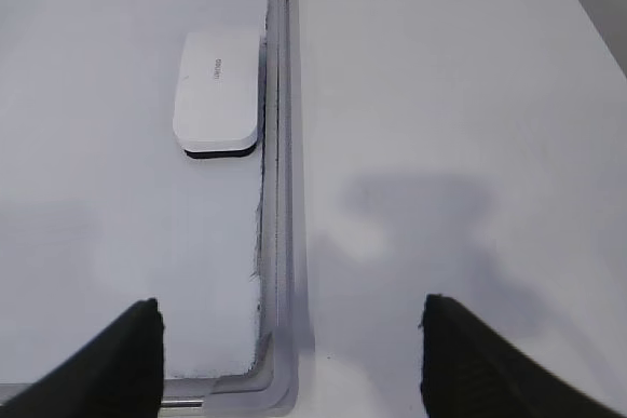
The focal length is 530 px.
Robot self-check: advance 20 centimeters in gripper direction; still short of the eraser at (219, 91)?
yes
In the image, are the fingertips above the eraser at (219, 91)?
no
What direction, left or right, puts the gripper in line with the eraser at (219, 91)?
left
